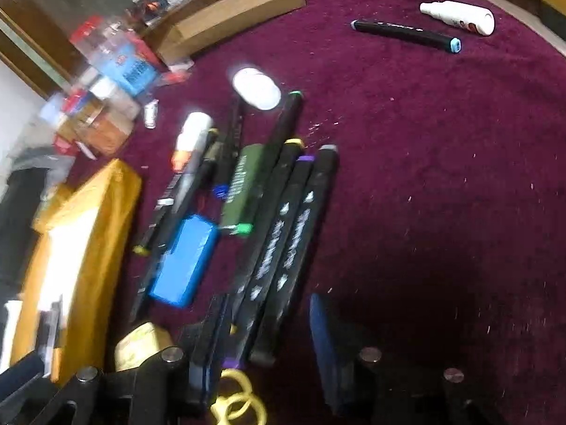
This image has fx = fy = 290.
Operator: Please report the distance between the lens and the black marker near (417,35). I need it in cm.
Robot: about 21.3 cm
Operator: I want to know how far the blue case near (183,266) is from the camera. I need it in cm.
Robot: about 20.2 cm
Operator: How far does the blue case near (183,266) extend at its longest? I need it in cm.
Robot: about 6.9 cm
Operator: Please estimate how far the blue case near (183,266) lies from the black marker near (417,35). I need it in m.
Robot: about 0.306 m
